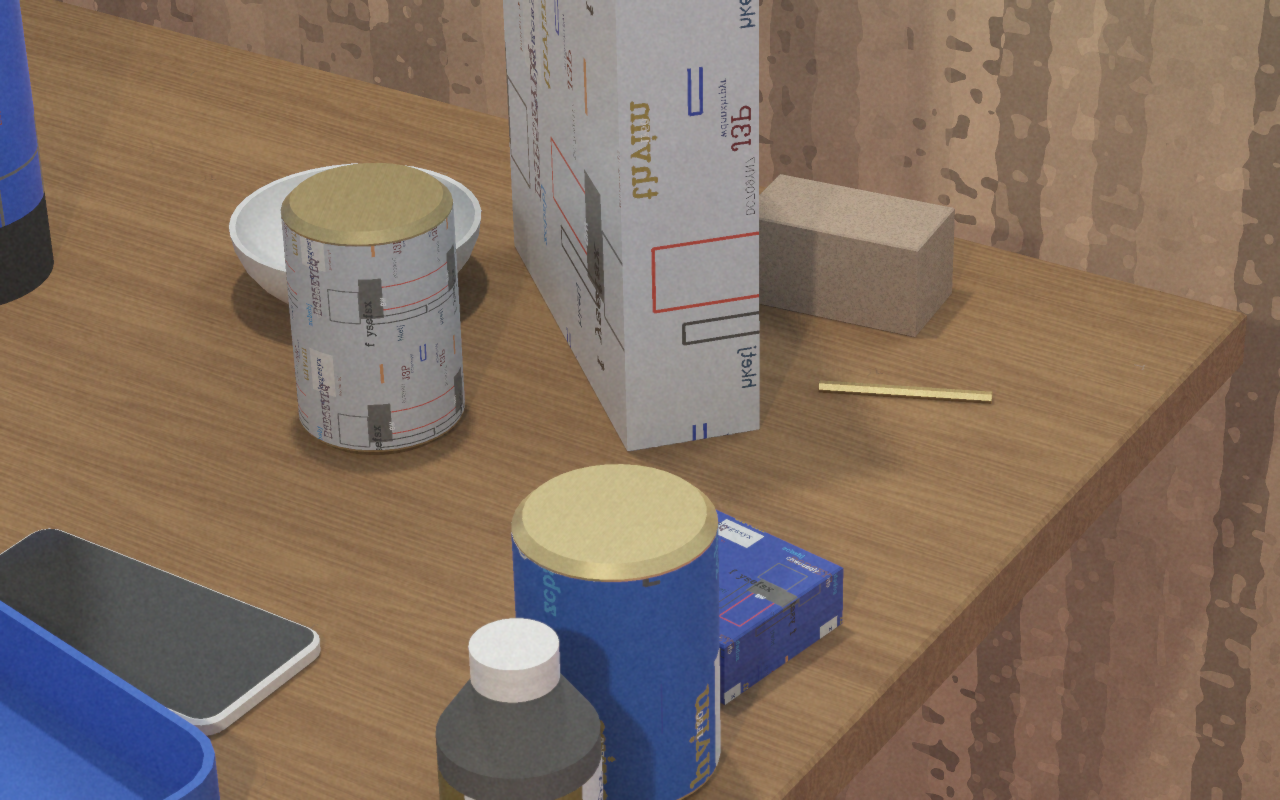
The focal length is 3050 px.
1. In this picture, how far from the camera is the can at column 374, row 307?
1.30 metres
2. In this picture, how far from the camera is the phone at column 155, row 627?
1.21 metres
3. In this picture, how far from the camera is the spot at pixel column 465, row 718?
1.02 metres
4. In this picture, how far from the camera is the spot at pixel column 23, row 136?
1.44 metres
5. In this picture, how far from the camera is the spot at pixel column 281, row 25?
1.91 metres
